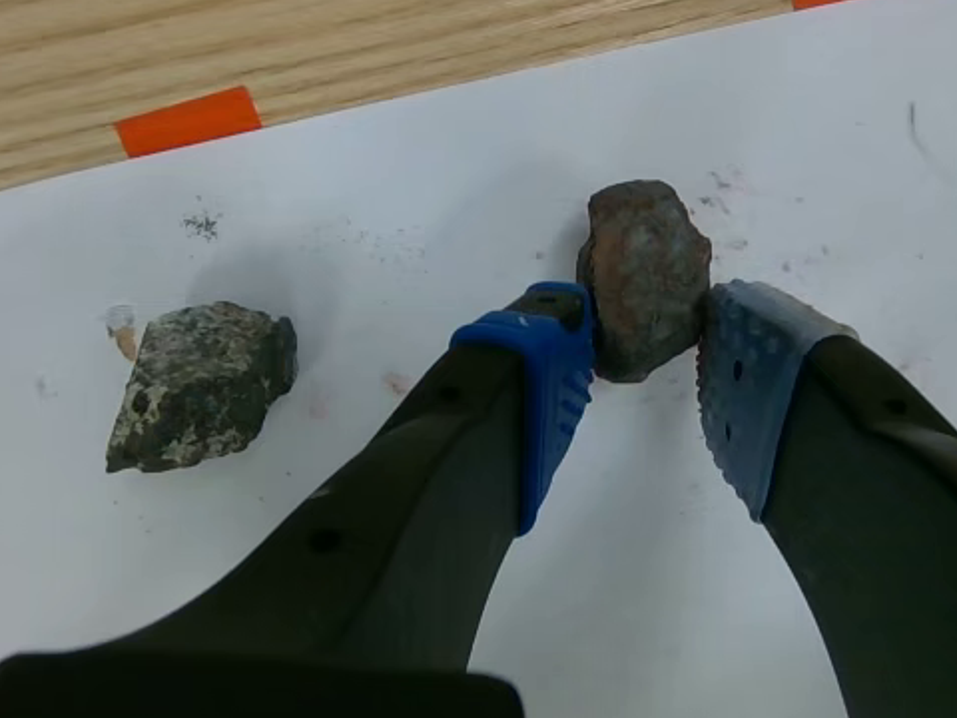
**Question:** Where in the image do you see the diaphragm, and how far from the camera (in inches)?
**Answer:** The camera can't see the diaphragm from here.

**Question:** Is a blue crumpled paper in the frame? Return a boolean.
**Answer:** False

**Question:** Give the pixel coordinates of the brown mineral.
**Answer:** (646,278)

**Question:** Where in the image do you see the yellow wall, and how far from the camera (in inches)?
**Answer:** I don't see a yellow wall.

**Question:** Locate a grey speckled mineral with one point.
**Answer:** (200,383)

